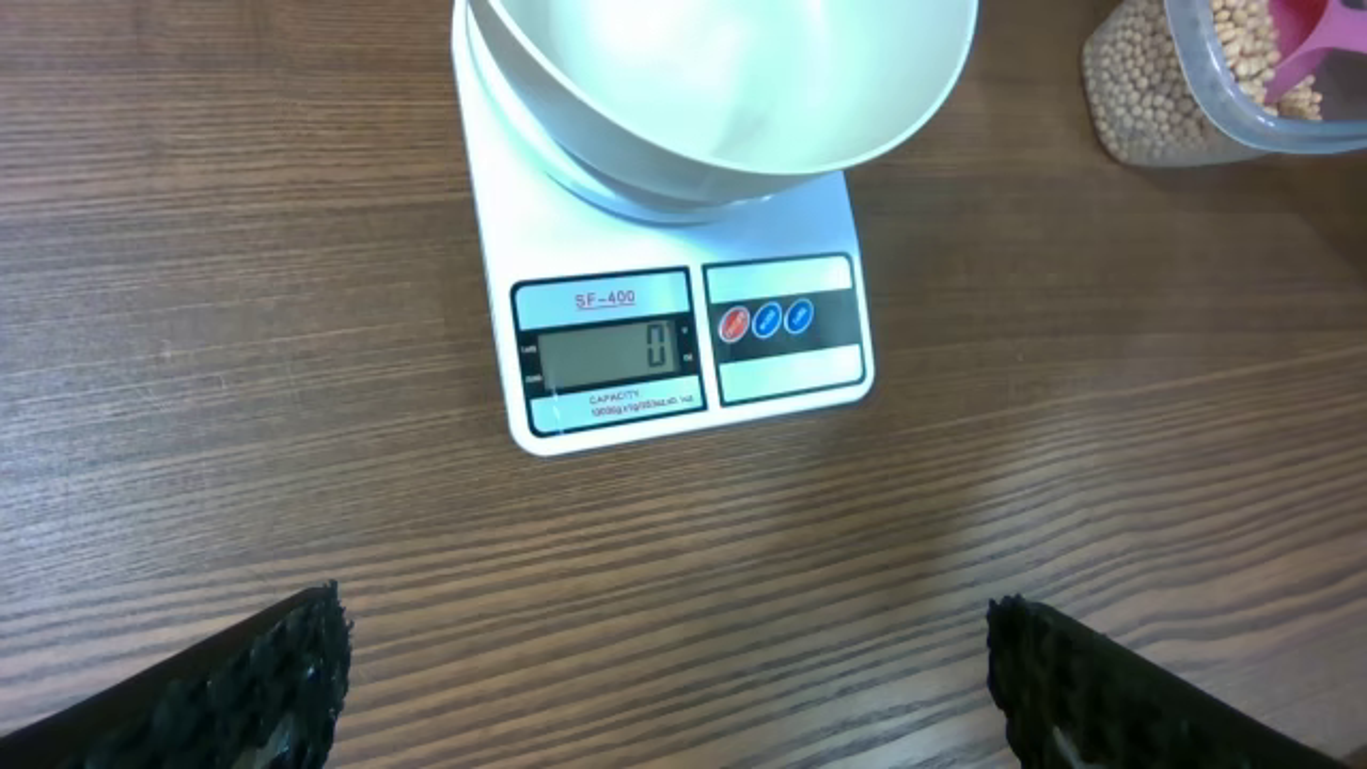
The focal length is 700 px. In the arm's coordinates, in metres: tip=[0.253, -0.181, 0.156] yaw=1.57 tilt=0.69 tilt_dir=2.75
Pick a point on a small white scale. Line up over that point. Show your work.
Small white scale: pixel (680, 317)
Where the gripper would land: (541, 554)
Gap right in the image: about 0.045 m
Gap up in the image: about 0.088 m
Image right, in the arm's axes = (cos(yaw), sin(yaw)) = (cos(1.57), sin(1.57)) = (0.001, 1.000)
Image up, in the arm's axes = (-sin(yaw), cos(yaw)) = (-1.000, 0.001)
Move = gap right * image right + gap up * image up = 0.045 * (0.001, 1.000) + 0.088 * (-1.000, 0.001) = (-0.088, 0.045) m
Goal = tip + move = (0.253, -0.181) + (-0.088, 0.045) = (0.165, -0.136) m
Distance to move = sqrt((-0.088)^2 + 0.045^2) = 0.099 m
Lined up to begin with (within 0.02 m)? 0.099 >= 0.02, so no
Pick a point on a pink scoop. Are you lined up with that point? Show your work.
Pink scoop: pixel (1327, 35)
Where the gripper would land: (541, 554)
Gap right in the image: about 0.326 m
Gap up in the image: about 0.230 m
Image right, in the arm's axes = (cos(yaw), sin(yaw)) = (cos(1.57), sin(1.57)) = (0.001, 1.000)
Image up, in the arm's axes = (-sin(yaw), cos(yaw)) = (-1.000, 0.001)
Move = gap right * image right + gap up * image up = 0.326 * (0.001, 1.000) + 0.230 * (-1.000, 0.001) = (-0.230, 0.326) m
Goal = tip + move = (0.253, -0.181) + (-0.230, 0.326) = (0.023, 0.145) m
Distance to move = sqrt((-0.230)^2 + 0.326^2) = 0.399 m
Lined up (within 0.02 m)? 0.399 >= 0.02, so no
